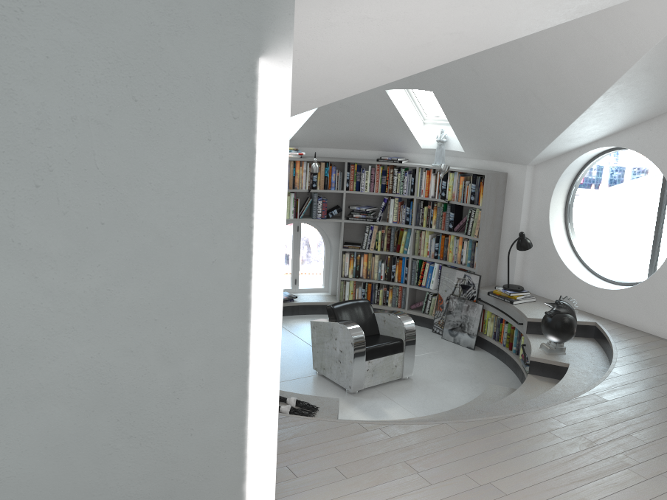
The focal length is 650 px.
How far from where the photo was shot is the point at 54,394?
2546mm

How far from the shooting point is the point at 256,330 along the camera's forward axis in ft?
9.74

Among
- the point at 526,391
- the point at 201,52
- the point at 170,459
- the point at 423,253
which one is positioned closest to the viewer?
the point at 201,52

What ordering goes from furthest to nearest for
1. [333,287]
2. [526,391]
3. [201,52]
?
[333,287], [526,391], [201,52]

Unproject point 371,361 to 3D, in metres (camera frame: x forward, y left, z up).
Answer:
(6.39, -0.37, -1.09)

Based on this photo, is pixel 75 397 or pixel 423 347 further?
pixel 423 347

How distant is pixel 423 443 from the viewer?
4.09m

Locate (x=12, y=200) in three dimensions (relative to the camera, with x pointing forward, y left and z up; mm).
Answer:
(2317, 1148, 178)

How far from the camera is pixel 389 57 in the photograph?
383cm

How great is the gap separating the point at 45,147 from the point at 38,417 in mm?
1046

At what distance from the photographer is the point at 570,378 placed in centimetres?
569

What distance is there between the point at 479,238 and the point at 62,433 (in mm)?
5855

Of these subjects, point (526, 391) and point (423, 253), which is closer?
point (526, 391)

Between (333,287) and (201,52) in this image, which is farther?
(333,287)

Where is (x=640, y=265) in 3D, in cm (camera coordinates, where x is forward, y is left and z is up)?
(2424, -1130, -58)

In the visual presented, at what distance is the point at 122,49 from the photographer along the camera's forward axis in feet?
7.89

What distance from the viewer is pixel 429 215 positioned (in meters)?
8.19

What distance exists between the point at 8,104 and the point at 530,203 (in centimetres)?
635

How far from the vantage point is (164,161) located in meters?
2.58

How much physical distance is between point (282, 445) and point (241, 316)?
4.53 ft

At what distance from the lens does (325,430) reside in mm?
4181

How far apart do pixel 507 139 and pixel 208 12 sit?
16.8ft

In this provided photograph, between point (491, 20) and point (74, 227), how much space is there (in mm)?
2451
